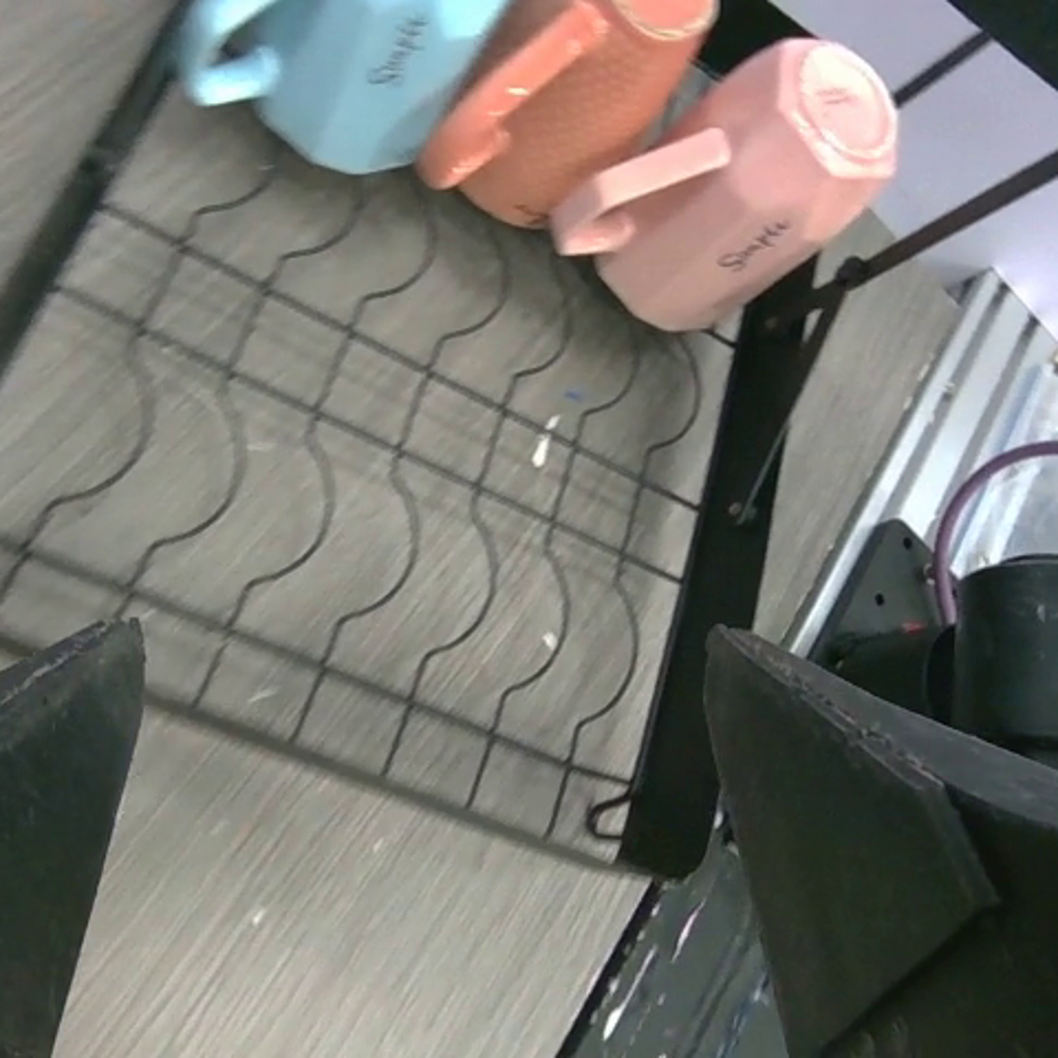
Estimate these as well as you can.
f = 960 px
> Hey, the place where the pink mug located at (708, 214) is: how would the orange mug located at (585, 65) have to move to get there, in the camera's left/right, up/down and forward/back? Answer in cm. Count right and up and forward as positive.
(+5.3, -4.3, +3.3)
> Is the pink mug located at (708, 214) too wide for a parallel gripper with a 4 cm stroke?
Yep
